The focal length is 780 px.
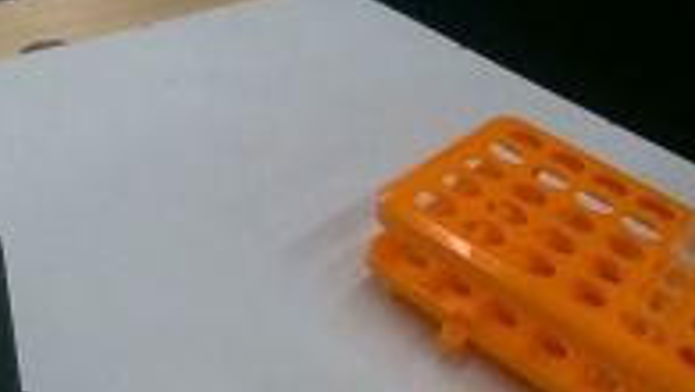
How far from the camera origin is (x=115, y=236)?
0.325 m

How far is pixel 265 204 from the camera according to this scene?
36.9 cm

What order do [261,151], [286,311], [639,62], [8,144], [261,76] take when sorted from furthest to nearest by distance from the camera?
[639,62], [261,76], [261,151], [8,144], [286,311]

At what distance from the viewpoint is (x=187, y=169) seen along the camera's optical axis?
377 millimetres

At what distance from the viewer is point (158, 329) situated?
0.288 metres

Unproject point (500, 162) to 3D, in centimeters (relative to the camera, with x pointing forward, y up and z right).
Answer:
(35.6, 1.5, 6.9)

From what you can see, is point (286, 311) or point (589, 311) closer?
point (589, 311)

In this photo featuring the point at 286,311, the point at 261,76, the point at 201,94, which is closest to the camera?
the point at 286,311

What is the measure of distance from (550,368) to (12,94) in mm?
293

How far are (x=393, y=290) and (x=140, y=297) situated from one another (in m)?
0.103

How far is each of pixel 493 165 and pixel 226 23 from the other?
0.247m

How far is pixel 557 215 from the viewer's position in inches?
13.16

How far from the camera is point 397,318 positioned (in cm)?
32.5

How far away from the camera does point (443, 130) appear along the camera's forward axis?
47.2 centimetres

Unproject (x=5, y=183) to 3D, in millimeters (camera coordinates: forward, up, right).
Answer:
(336, 5, -151)

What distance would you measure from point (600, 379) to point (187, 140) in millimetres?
230

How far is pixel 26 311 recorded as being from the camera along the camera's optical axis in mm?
279

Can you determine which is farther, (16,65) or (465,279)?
(16,65)

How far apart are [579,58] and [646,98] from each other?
0.114 metres

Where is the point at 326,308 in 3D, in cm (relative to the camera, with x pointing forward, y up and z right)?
(32.0, -4.7, -0.9)

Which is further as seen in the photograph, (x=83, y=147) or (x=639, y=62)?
(x=639, y=62)

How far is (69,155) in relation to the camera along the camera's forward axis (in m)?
0.365

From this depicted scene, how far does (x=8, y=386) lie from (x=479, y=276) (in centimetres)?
22.8
